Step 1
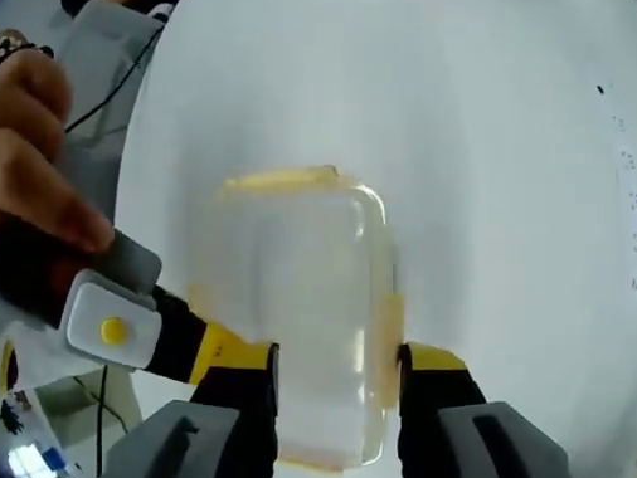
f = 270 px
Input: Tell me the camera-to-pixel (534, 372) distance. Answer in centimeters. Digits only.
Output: 14.8
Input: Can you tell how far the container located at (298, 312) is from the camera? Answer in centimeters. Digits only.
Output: 20.0
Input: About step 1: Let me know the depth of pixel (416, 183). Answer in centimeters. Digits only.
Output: 18.1
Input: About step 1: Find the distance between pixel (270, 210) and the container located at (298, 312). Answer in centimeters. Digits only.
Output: 8.3
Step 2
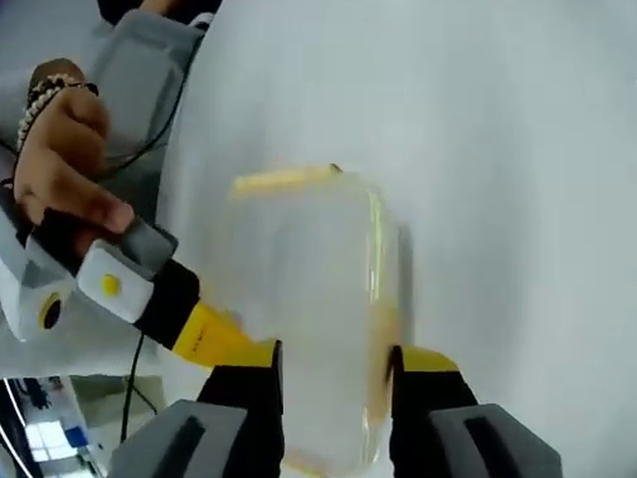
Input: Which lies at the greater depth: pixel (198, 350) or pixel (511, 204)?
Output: pixel (511, 204)
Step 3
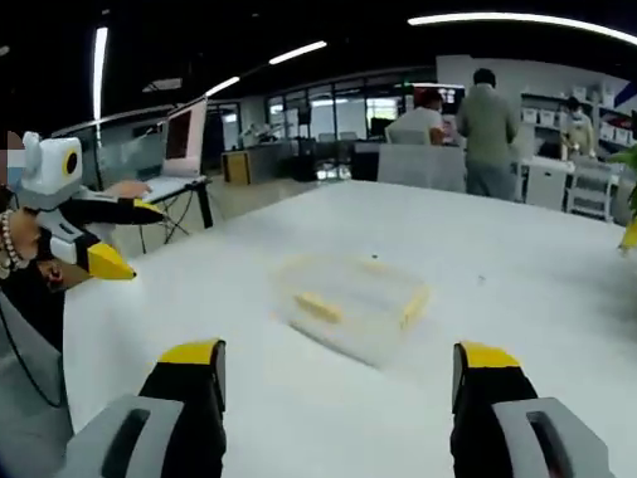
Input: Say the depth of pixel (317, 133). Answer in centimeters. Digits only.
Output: 570.0
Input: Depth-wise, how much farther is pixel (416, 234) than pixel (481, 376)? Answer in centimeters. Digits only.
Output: 52.5
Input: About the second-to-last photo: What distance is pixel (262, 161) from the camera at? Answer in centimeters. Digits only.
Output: 23.2
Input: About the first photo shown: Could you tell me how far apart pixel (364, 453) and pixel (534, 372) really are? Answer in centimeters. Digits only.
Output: 16.5
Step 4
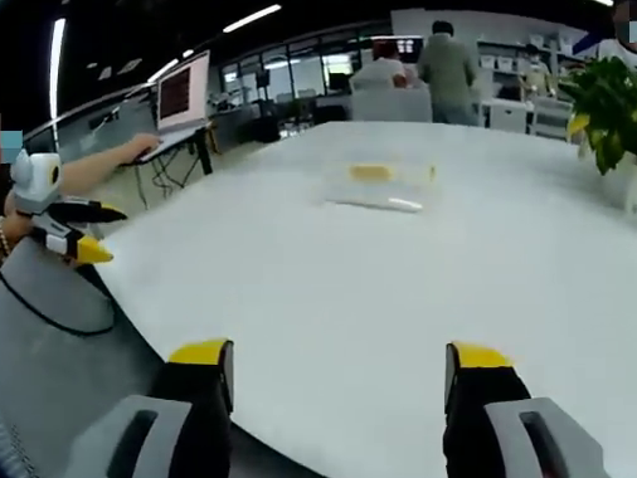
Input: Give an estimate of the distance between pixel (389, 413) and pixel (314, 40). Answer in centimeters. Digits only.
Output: 630.0
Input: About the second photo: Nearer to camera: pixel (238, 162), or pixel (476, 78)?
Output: pixel (476, 78)
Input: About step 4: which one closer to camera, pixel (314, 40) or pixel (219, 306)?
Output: pixel (219, 306)
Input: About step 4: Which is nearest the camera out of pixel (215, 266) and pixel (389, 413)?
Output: pixel (389, 413)
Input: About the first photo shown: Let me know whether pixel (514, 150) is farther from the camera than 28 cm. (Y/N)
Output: N
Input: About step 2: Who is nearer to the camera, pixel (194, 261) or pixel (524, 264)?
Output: pixel (524, 264)
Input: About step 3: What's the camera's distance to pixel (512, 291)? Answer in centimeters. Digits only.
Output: 34.7
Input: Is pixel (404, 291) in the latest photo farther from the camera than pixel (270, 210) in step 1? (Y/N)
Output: Y
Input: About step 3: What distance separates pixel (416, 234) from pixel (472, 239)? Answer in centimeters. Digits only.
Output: 13.6
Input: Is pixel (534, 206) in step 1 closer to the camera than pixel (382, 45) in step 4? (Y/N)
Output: Y
